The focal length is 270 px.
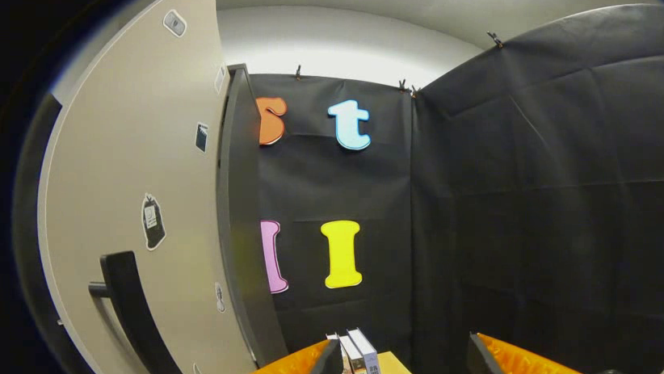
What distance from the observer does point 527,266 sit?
1.573 ft

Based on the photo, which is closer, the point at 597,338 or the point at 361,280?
the point at 597,338

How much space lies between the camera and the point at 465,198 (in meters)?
0.749

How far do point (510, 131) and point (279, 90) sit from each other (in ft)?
2.845

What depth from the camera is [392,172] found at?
107.2 cm

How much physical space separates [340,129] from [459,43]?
4.104 feet

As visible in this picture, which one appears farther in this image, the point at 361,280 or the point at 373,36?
the point at 373,36

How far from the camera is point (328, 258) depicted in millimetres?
945

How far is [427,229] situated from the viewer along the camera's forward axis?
93.7 cm

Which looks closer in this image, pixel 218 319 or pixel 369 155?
pixel 218 319

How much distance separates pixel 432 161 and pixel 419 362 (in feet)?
3.345

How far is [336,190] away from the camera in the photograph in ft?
3.279

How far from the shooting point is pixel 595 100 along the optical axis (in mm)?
317

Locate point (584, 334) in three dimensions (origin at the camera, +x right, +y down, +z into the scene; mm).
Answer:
(532, 356, 262)

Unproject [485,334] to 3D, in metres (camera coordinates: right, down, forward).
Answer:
(0.448, 0.508, 0.561)

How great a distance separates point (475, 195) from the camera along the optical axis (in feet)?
2.315

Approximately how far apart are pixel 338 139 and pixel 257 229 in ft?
1.901
